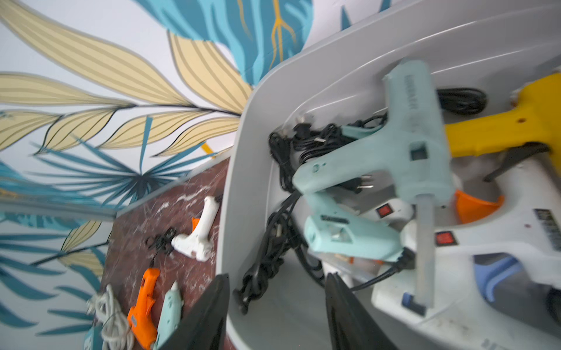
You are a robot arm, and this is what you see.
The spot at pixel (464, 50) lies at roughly 8.5 in from the camera.
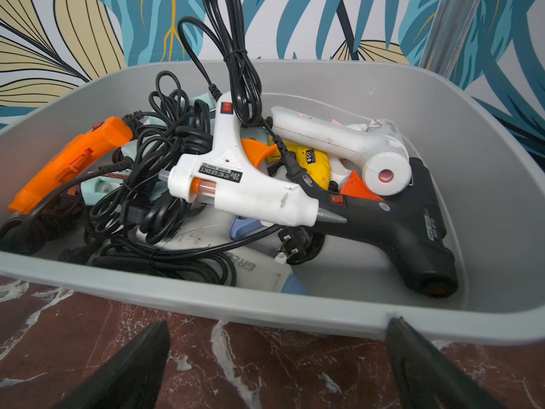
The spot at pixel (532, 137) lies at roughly 10.4 in from the camera.
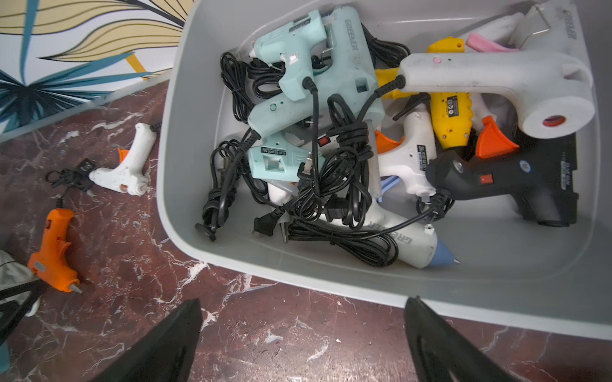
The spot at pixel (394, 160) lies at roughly 8.9 in from the camera.
